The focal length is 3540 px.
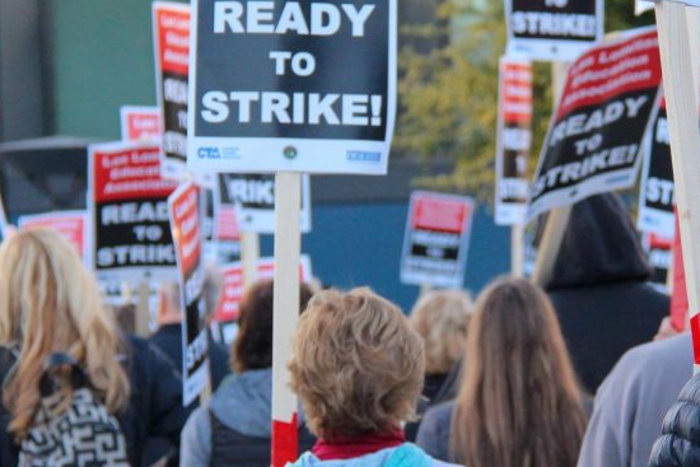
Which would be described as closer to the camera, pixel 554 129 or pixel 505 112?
pixel 554 129

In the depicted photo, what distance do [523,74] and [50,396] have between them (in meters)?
11.1

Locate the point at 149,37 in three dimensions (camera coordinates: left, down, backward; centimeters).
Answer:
(245, -239, -4329)

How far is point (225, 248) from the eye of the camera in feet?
97.0

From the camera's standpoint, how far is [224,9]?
409 inches

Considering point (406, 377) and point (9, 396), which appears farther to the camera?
point (9, 396)

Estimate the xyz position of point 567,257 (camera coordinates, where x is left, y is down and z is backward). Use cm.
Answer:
(-72, 8, -1182)

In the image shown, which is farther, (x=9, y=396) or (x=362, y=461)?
(x=9, y=396)

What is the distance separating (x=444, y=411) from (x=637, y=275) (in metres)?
1.97

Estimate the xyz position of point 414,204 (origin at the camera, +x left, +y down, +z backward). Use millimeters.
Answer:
(-515, -235, -28379)

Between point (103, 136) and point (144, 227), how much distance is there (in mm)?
24688

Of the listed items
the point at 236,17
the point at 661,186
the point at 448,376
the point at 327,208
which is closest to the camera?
the point at 236,17

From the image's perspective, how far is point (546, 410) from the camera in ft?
31.5

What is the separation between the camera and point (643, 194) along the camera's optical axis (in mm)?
15362

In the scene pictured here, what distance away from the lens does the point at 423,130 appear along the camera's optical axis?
38.6 m

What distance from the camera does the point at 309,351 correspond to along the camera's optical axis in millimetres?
7399

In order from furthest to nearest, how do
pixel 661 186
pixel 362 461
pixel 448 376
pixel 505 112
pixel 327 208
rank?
pixel 327 208, pixel 505 112, pixel 661 186, pixel 448 376, pixel 362 461

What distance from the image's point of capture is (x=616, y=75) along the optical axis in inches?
529

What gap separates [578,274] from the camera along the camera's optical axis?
11.8 m

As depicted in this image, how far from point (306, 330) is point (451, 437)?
2322 millimetres

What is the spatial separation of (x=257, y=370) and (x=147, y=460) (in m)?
1.80

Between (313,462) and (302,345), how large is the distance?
1.09 feet

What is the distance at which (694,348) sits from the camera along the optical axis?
7.29 metres
